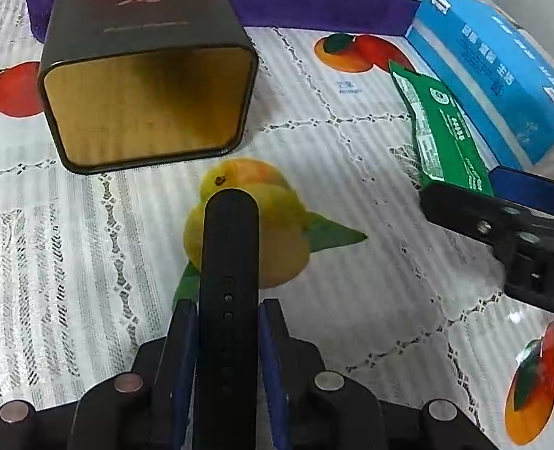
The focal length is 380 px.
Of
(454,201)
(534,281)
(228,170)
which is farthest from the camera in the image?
(228,170)

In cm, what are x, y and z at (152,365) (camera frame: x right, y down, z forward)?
(-3.1, 3.7, 8.8)

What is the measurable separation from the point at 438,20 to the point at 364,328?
0.769ft

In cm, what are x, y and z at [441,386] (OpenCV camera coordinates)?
(7.1, 6.7, 13.7)

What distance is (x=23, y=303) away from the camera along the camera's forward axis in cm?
11.5

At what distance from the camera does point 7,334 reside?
0.107m

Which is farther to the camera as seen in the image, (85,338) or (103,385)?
(85,338)

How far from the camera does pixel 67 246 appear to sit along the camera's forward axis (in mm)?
132

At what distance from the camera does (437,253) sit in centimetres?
17.0

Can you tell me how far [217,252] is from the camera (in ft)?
0.437

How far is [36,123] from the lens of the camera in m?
0.156

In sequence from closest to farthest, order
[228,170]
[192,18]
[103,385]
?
[103,385]
[192,18]
[228,170]

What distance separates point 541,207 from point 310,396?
176 millimetres

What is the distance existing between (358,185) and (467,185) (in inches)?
2.70

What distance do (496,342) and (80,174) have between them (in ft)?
0.688

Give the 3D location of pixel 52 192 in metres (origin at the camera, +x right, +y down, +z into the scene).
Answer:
(-0.096, -0.014, 0.141)

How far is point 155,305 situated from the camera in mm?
129

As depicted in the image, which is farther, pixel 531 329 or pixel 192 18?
pixel 531 329

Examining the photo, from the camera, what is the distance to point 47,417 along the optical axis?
65 millimetres

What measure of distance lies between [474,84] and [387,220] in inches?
5.49

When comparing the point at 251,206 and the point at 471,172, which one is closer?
the point at 251,206

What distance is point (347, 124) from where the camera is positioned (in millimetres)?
203

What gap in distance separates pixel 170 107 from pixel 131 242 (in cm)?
5.5
